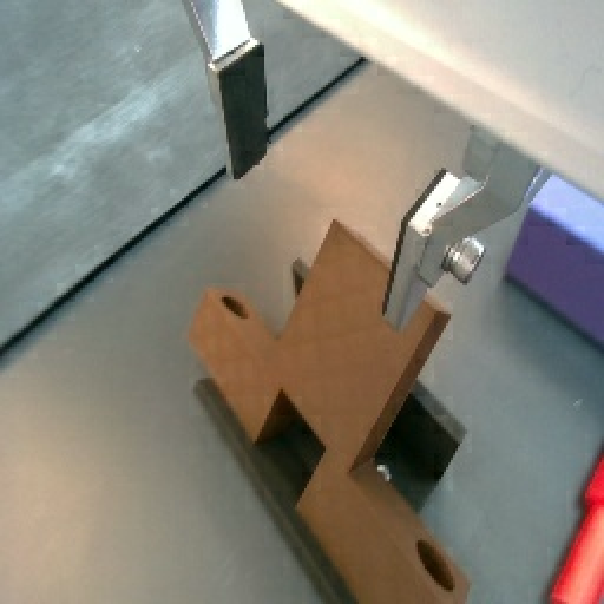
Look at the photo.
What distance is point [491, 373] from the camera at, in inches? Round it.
9 inches

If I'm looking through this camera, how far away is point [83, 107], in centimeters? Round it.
30 centimeters

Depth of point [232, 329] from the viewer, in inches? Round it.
8 inches

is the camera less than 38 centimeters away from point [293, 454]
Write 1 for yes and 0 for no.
1

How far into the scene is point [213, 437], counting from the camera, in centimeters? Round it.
24 centimeters

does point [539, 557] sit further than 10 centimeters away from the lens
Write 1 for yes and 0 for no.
1

